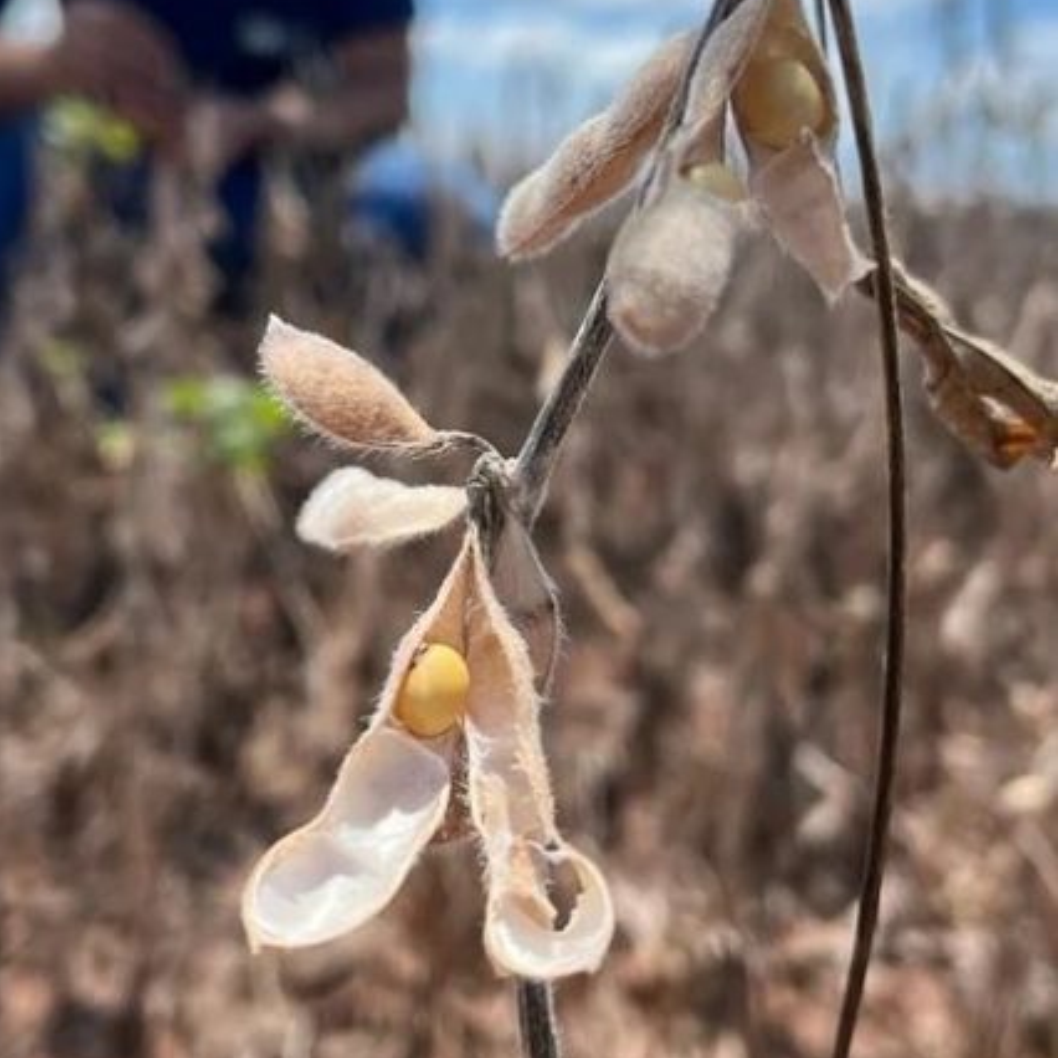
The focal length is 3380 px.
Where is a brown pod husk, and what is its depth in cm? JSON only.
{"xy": [520, 813], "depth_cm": 32.1}
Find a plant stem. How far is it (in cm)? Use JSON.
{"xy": [599, 329], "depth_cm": 31.8}
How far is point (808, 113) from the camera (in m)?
0.318
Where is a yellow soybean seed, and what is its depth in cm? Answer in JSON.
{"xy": [778, 100], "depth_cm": 31.8}
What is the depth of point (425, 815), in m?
0.321
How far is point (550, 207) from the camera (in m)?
0.324
